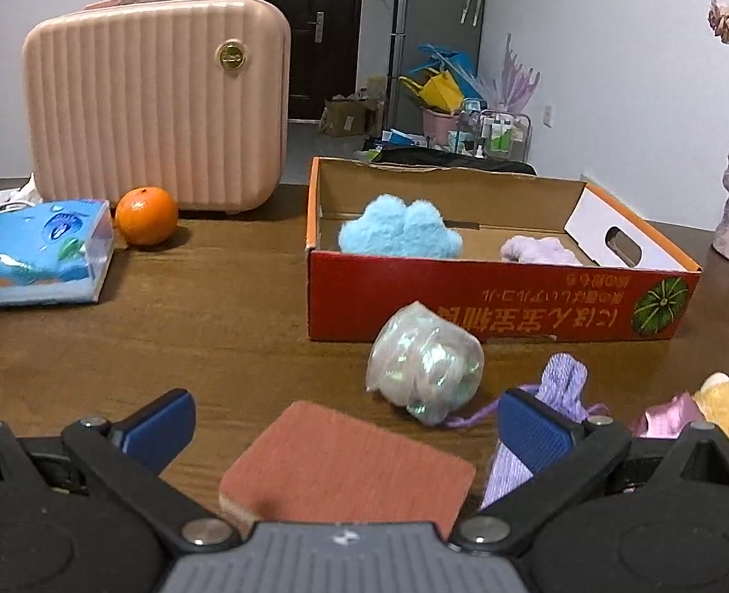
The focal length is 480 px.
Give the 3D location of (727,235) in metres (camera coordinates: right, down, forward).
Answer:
(0.536, -0.083, 0.547)

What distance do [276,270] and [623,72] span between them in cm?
132.5

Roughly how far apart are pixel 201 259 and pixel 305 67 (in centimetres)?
440.9

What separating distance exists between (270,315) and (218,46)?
0.865ft

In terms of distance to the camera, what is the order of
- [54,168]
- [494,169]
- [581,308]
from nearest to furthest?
[581,308], [54,168], [494,169]

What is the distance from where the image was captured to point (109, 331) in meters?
0.313

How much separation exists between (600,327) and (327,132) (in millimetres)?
4021

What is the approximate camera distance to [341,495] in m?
0.188

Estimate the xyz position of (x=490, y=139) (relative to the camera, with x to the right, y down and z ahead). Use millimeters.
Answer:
(526, -647, 1853)

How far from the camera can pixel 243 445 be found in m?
0.243

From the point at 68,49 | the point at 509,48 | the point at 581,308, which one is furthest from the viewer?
the point at 509,48

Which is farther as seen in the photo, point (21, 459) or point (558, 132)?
point (558, 132)

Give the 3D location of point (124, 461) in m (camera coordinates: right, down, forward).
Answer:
(-0.044, 0.031, 0.077)

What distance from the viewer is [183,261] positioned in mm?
408

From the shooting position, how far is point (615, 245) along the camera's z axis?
0.461 metres

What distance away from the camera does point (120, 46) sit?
14.94 inches

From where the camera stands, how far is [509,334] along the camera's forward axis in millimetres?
339

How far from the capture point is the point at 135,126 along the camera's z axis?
0.426 meters

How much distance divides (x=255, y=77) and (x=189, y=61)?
69mm

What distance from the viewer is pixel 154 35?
0.379 metres

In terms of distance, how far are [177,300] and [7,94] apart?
301.8 centimetres

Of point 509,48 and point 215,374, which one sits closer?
point 215,374

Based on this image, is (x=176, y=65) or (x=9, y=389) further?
(x=176, y=65)
